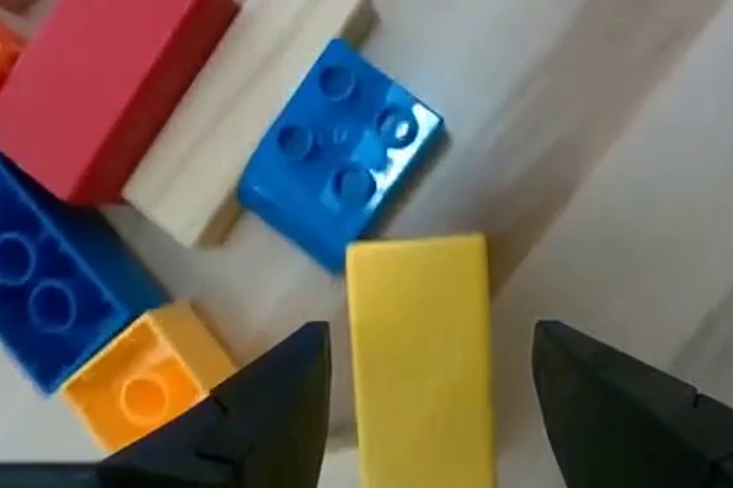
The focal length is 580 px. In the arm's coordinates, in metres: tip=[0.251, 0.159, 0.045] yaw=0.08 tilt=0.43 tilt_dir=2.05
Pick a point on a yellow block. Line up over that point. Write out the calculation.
Yellow block: pixel (416, 368)
Where the gripper would land: (436, 343)
Error right in the image ≈ -0.004 m
Error up in the image ≈ -0.006 m
Image right, in the arm's axes = (cos(yaw), sin(yaw)) = (cos(0.08), sin(0.08)) = (0.997, 0.080)
Image up, in the arm's axes = (-sin(yaw), cos(yaw)) = (-0.080, 0.997)
Move = error right · image right + error up · image up = -0.004 · (0.997, 0.080) + (-0.006) · (-0.080, 0.997) = (-0.004, -0.006) m
New position = tip + move = (0.251, 0.159) + (-0.004, -0.006) = (0.247, 0.153) m
Length of the move = √((-0.004)² + (-0.006)²) = 0.007 m
Lined up before the move (within 0.02 m)? 0.007 < 0.02, so yes
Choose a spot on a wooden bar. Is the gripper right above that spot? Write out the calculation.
Wooden bar: pixel (249, 94)
Where the gripper would land: (436, 343)
Error right in the image ≈ -0.045 m
Error up in the image ≈ 0.058 m
Image right, in the arm's axes = (cos(yaw), sin(yaw)) = (cos(0.08), sin(0.08)) = (0.997, 0.080)
Image up, in the arm's axes = (-sin(yaw), cos(yaw)) = (-0.080, 0.997)
Move = error right · image right + error up · image up = -0.045 · (0.997, 0.080) + 0.058 · (-0.080, 0.997) = (-0.050, 0.054) m
New position = tip + move = (0.251, 0.159) + (-0.050, 0.054) = (0.201, 0.213) m
Length of the move = √((-0.050)² + 0.054²) = 0.074 m
Lined up (within 0.02 m)? 0.074 ≥ 0.02, so no
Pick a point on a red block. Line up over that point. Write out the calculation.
Red block: pixel (109, 57)
Where the gripper would land: (436, 343)
Error right in the image ≈ -0.072 m
Error up in the image ≈ 0.064 m
Image right, in the arm's axes = (cos(yaw), sin(yaw)) = (cos(0.08), sin(0.08)) = (0.997, 0.080)
Image up, in the arm's axes = (-sin(yaw), cos(yaw)) = (-0.080, 0.997)
Move = error right · image right + error up · image up = -0.072 · (0.997, 0.080) + 0.064 · (-0.080, 0.997) = (-0.077, 0.058) m
New position = tip + move = (0.251, 0.159) + (-0.077, 0.058) = (0.174, 0.217) m
Length of the move = √((-0.077)² + 0.058²) = 0.096 m
Lined up before the move (within 0.02 m)? 0.096 ≥ 0.02, so no
